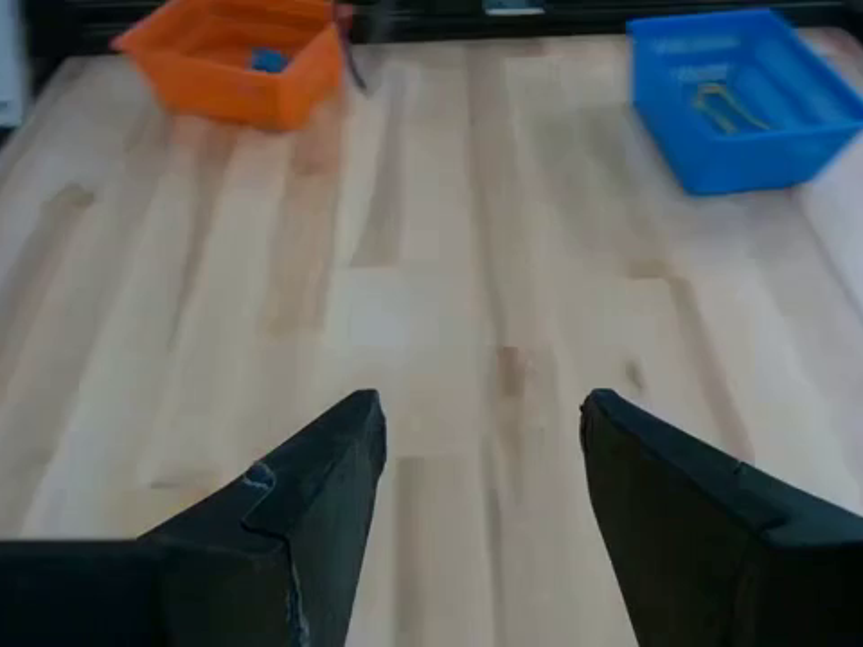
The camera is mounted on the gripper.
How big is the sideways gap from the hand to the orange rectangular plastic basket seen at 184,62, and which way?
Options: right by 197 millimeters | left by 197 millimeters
left by 197 millimeters
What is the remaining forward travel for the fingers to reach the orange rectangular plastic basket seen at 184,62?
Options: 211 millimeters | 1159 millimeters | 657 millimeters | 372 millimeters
372 millimeters
